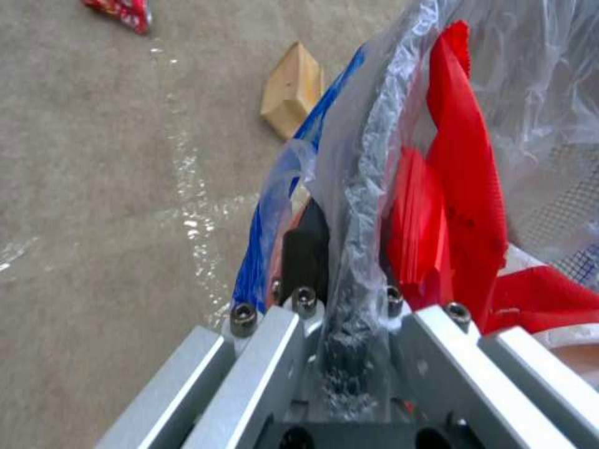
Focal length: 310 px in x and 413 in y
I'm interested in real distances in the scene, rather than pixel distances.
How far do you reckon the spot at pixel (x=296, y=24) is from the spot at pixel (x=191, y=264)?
55.4 cm.

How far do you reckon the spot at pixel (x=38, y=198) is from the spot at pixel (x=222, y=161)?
27.1 cm.

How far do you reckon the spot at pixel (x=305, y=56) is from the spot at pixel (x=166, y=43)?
28.0 cm.

